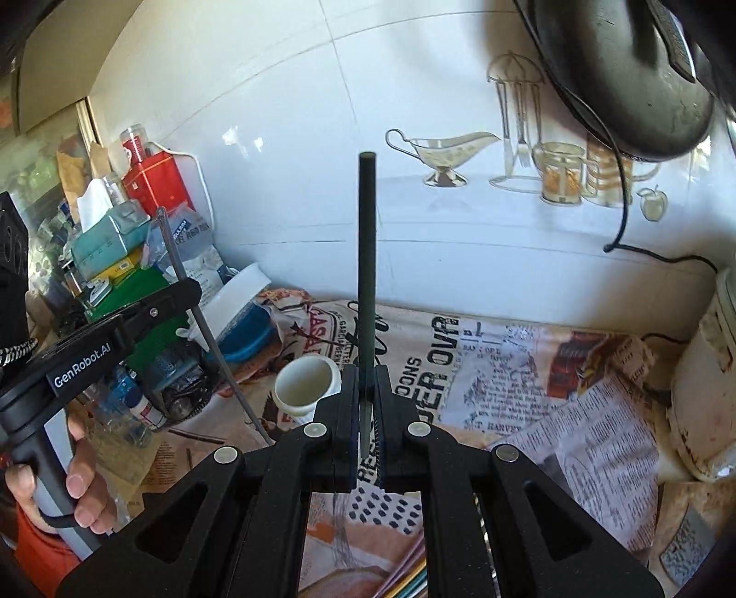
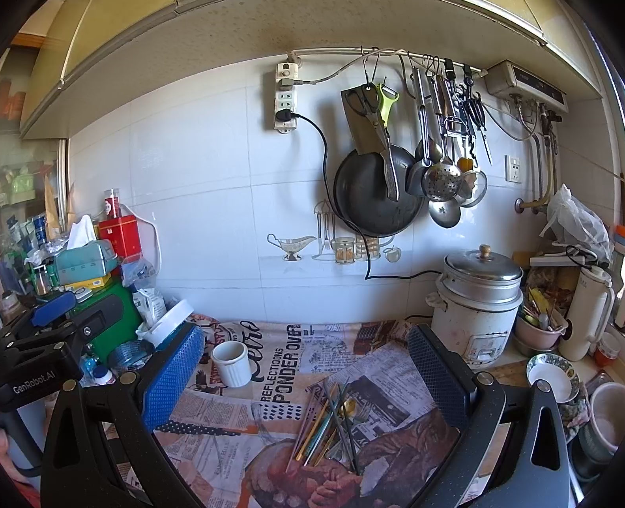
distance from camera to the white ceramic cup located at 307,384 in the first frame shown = 38 centimetres
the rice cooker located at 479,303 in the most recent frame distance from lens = 44 centimetres
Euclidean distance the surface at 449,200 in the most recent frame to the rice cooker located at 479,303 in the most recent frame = 27 centimetres
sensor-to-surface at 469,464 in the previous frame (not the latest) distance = 7 centimetres
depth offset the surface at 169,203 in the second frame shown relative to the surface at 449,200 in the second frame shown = 9 centimetres
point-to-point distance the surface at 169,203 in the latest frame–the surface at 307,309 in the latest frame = 54 centimetres
